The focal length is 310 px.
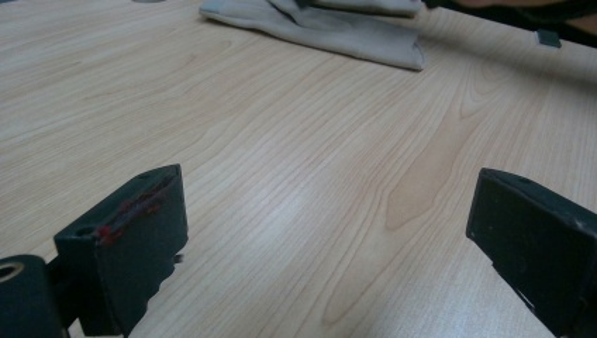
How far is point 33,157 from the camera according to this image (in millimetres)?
181

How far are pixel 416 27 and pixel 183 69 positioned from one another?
26.7cm

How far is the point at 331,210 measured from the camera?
0.542 feet

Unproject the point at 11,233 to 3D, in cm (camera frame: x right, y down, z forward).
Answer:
(-13.8, 3.1, 14.6)

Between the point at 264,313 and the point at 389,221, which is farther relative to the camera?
the point at 389,221

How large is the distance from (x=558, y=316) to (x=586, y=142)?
0.22m

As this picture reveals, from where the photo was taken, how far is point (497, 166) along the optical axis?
19.6 cm

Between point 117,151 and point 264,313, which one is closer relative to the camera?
point 264,313

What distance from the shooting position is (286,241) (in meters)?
0.15

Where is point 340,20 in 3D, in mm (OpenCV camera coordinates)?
(47, -171, 349)

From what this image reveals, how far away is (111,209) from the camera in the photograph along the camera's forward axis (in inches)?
2.54

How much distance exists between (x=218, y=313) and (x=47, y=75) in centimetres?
24.7

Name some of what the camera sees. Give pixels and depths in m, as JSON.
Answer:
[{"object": "beige gloves", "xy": [331, 27], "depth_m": 0.340}]

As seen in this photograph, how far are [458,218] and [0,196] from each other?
0.801ft

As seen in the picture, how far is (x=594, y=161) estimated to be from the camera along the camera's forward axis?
204 millimetres

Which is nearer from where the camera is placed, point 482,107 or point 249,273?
point 249,273

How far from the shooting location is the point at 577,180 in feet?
0.62

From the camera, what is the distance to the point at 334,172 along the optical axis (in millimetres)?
185
